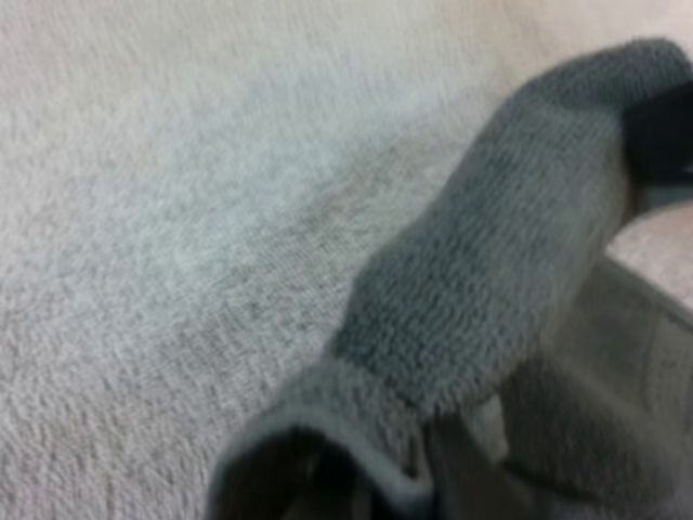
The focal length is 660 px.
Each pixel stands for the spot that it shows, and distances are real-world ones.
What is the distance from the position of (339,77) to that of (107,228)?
105mm

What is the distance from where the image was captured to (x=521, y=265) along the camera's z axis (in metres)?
0.117

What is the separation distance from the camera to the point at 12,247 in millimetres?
168

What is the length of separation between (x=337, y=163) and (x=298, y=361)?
74 mm

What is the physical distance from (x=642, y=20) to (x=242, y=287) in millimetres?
289

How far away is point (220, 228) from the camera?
19.7cm

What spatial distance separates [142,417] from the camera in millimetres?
167

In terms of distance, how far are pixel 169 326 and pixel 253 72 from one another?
0.096 metres

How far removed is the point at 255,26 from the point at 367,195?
7.2 cm

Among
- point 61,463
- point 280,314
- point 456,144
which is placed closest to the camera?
point 61,463

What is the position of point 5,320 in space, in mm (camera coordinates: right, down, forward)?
(-86, 12, 162)

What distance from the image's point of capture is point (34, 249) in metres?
0.171

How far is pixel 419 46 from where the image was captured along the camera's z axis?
27.0cm

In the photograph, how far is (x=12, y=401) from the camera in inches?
6.12

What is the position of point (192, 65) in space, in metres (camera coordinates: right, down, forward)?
(-0.054, -0.067, 0.215)

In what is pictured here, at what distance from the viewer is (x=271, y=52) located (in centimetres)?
23.2

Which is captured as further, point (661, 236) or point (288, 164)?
point (661, 236)

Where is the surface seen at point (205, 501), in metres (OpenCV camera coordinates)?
(-0.038, 0.057, 0.165)

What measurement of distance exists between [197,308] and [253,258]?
2.4 cm

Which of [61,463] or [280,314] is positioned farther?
[280,314]

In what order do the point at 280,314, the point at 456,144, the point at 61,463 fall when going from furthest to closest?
1. the point at 456,144
2. the point at 280,314
3. the point at 61,463

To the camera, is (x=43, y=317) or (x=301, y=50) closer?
(x=43, y=317)

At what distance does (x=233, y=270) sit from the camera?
0.194 m
